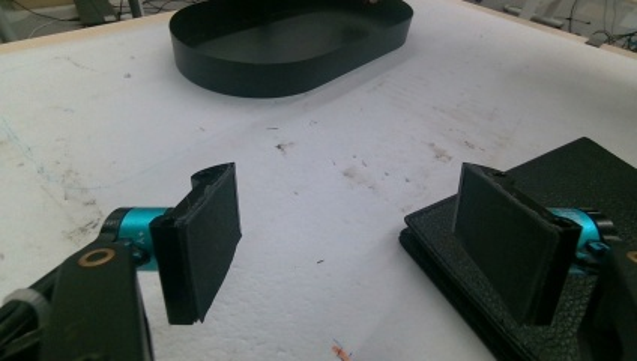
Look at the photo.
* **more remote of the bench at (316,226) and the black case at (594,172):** The black case.
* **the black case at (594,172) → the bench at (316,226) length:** 19.4 cm.
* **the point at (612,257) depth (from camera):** 6.6 cm.
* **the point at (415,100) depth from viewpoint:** 29.3 cm.
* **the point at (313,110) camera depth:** 26.3 cm.
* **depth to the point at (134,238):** 7.7 cm.
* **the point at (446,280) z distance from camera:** 15.5 cm.
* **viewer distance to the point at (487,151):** 24.8 cm.
